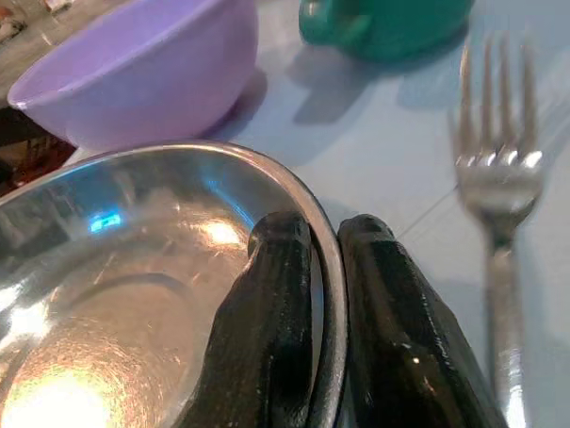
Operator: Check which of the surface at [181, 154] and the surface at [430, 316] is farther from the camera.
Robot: the surface at [181, 154]
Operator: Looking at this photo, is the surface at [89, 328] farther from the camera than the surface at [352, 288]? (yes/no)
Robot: yes
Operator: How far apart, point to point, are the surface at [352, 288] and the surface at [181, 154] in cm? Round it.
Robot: 10 centimetres
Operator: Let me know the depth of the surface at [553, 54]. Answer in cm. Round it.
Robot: 16 centimetres
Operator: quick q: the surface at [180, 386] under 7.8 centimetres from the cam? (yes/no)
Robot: no
